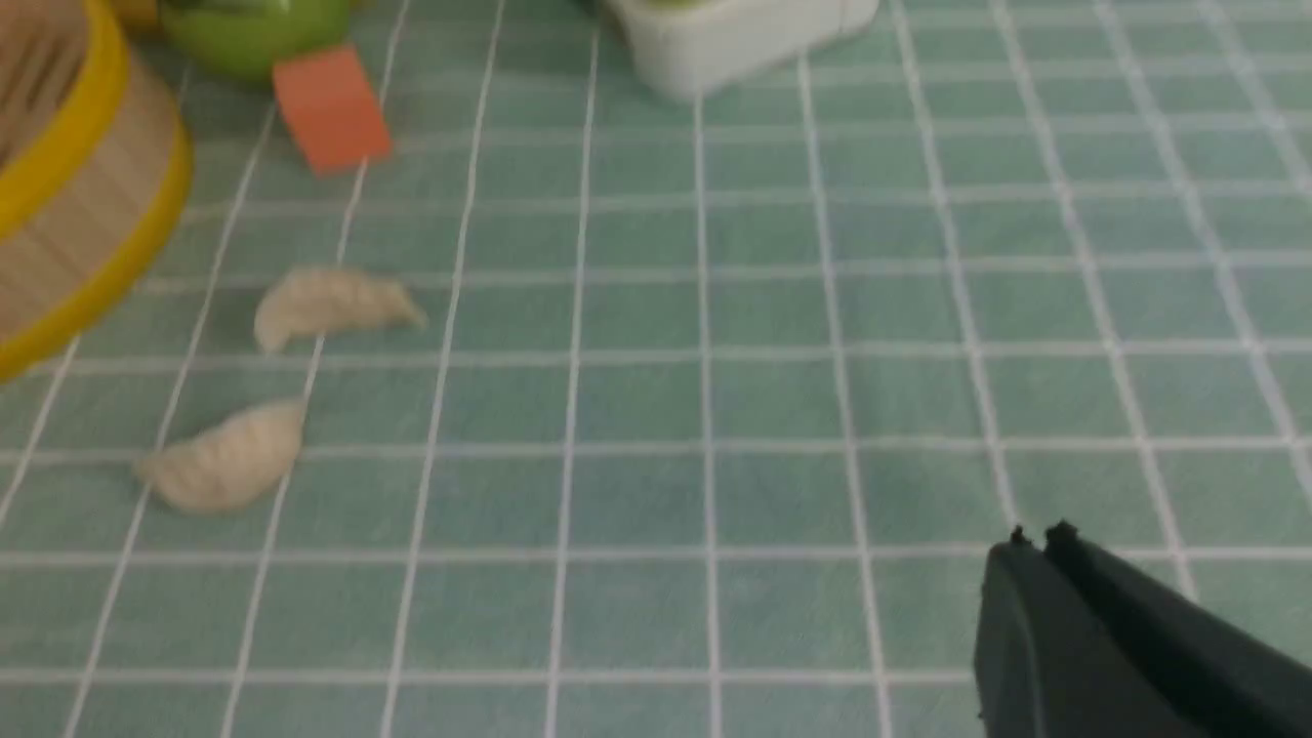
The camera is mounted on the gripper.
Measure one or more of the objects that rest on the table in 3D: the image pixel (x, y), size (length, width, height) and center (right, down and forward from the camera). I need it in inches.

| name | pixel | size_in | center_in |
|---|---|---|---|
| beige shell-shaped object | [232, 464] | [2.1, 1.0, 1.0] | [-5.5, 1.3, 12.4] |
| beige shell-shaped object | [308, 301] | [2.3, 0.6, 1.0] | [-4.7, -0.9, 13.7] |

